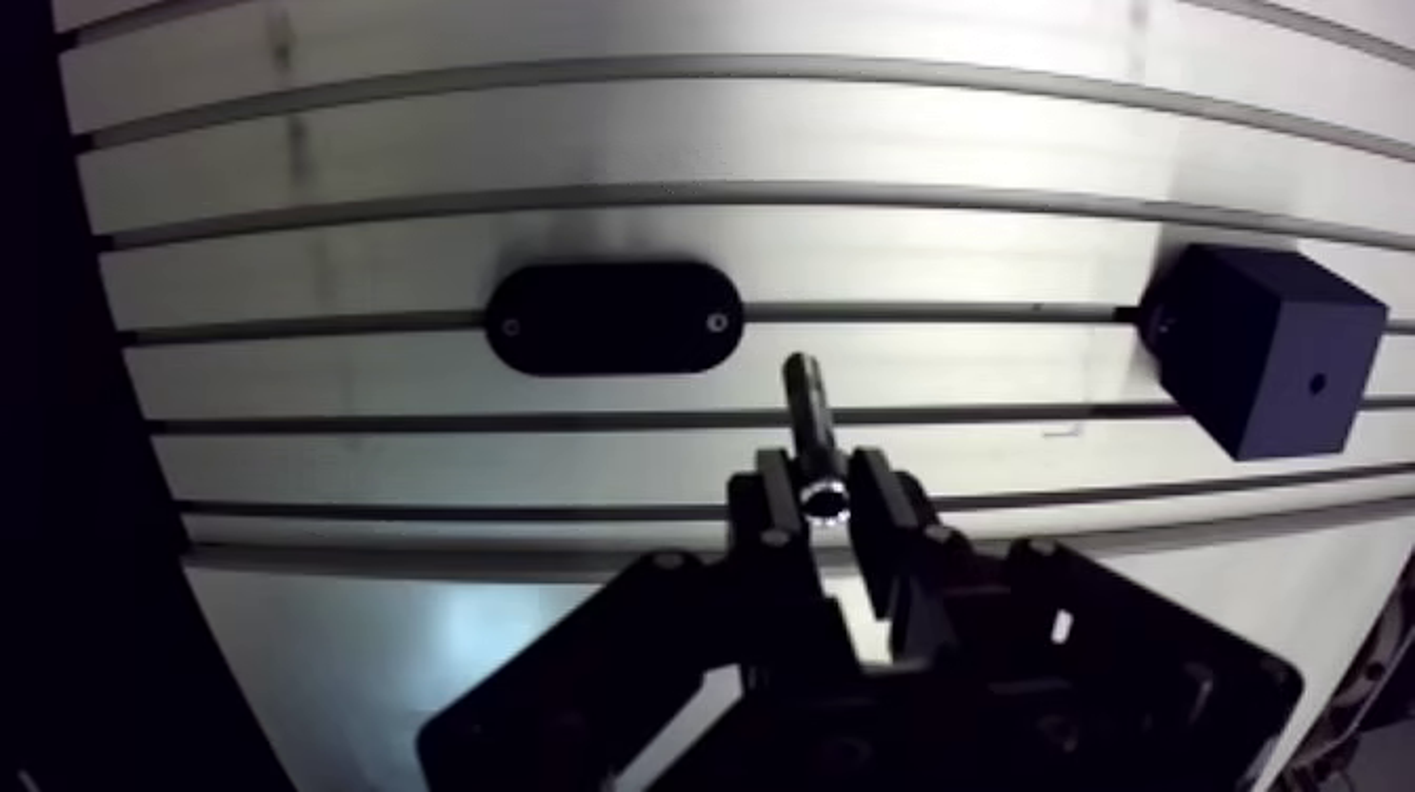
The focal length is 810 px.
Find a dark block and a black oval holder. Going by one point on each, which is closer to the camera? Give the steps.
Dark block: pixel (1260, 329), depth: about 26.2 cm
Black oval holder: pixel (586, 317), depth: about 31.6 cm
Depths: 26.2 < 31.6
Closer: dark block
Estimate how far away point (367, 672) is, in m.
0.415
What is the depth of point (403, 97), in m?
0.284
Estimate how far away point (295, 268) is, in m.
0.317
